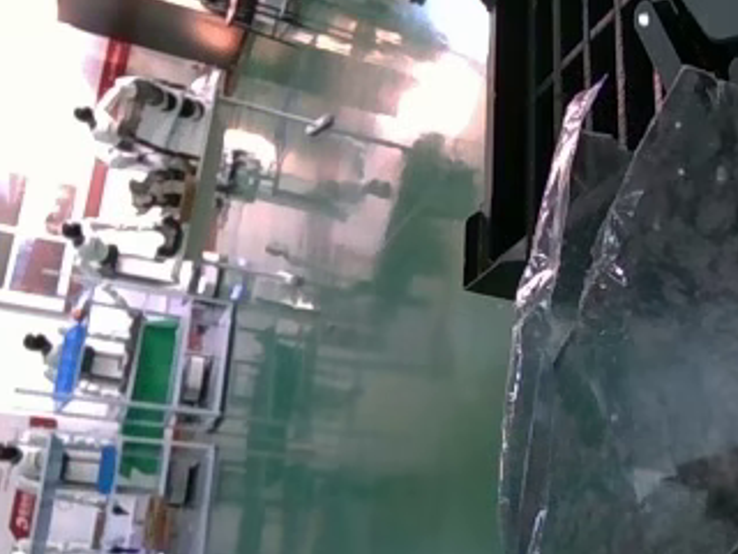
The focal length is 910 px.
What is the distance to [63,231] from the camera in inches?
282.46

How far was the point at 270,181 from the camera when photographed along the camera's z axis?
257.29 inches

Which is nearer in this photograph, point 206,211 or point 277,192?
point 206,211

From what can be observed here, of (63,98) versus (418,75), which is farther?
(63,98)

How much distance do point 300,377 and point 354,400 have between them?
0.935 m

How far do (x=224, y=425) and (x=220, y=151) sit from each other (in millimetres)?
2406

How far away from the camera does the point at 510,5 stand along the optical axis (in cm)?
73.7

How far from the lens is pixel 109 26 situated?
7191mm

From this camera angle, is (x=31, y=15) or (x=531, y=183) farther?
(x=31, y=15)

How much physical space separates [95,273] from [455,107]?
3930mm

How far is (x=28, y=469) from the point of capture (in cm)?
645.7

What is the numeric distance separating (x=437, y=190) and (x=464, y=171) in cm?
26.8

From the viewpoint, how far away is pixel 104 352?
6.415 meters

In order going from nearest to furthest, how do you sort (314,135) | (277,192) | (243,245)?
(314,135), (277,192), (243,245)

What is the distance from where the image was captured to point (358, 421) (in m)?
3.906

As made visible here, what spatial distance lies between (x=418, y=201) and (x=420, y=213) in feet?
0.263

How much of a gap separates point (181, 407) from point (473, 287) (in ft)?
19.221

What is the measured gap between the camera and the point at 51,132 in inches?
296.95

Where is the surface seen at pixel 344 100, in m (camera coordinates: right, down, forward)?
(-0.120, -0.972, 5.129)

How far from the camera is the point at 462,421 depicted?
290.8cm

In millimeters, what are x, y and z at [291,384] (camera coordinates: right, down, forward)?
(-416, 599, 5096)

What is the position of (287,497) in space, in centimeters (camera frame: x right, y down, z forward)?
(-41.7, 115.0, 475.2)

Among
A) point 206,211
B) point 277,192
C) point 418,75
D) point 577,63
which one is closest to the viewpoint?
point 577,63
